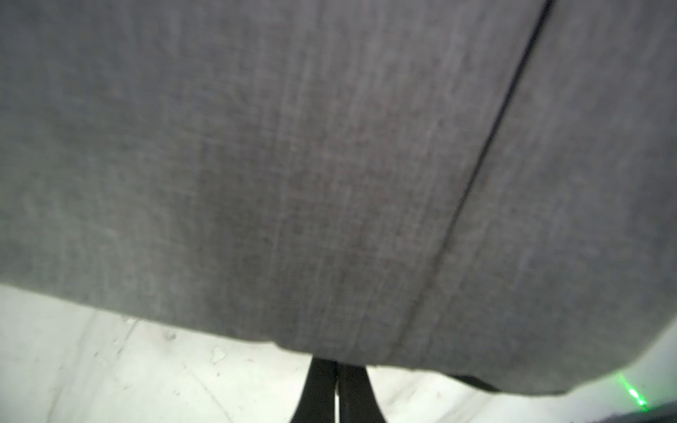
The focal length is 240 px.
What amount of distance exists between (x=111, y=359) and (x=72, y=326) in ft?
0.073

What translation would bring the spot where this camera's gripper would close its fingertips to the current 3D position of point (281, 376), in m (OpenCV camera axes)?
(-0.025, 0.023, 0.016)

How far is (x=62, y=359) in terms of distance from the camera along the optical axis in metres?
0.115

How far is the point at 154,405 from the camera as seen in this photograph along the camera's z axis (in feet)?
0.396

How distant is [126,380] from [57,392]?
41mm

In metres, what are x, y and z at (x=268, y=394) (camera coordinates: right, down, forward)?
(-0.032, 0.084, 0.115)

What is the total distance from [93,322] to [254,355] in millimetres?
74

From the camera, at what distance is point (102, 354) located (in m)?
0.113

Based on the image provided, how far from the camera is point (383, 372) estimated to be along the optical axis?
10.7cm

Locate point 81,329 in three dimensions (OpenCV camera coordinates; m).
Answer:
(-0.117, 0.052, 0.109)

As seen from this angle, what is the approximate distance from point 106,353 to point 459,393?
166mm

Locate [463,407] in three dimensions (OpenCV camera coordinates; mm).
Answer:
(60, 86, 111)

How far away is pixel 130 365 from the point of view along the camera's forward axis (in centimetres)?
11.4

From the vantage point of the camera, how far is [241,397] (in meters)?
0.116

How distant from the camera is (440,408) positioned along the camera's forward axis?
0.366ft

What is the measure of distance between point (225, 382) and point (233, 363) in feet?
0.043

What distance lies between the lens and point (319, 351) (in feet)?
0.244

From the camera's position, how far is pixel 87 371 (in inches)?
4.58

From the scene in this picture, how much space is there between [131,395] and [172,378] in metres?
0.026
